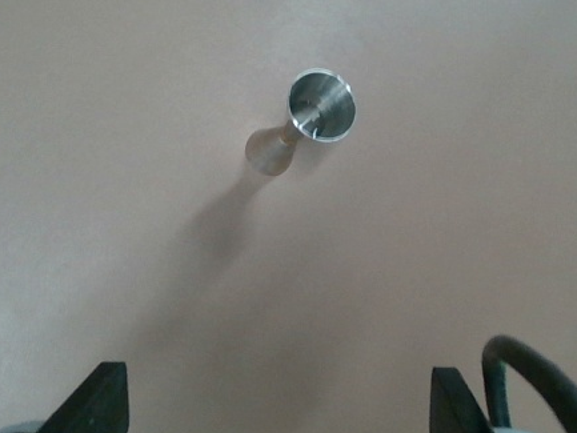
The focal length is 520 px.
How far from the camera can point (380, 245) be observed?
0.46 m

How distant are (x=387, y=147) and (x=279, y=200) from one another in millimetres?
120

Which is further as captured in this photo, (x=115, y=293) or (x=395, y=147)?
(x=395, y=147)

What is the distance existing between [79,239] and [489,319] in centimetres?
36.5

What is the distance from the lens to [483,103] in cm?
52.5

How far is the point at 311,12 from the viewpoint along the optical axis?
1.545 feet

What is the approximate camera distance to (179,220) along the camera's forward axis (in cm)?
40.1

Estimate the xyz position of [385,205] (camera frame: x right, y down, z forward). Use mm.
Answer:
(88, -10, 465)

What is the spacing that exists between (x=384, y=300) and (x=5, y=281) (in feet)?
0.95

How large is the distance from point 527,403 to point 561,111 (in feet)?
1.04

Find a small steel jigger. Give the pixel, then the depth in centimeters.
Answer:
[308,116], 37.3 centimeters

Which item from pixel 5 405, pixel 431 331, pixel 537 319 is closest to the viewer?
pixel 5 405

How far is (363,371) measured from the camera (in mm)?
431

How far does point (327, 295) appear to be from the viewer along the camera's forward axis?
0.43 m

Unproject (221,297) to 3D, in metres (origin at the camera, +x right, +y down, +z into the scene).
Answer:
(-0.051, 0.062, 0.402)

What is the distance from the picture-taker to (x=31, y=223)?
36.6 cm

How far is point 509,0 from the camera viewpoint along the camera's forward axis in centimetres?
56.5
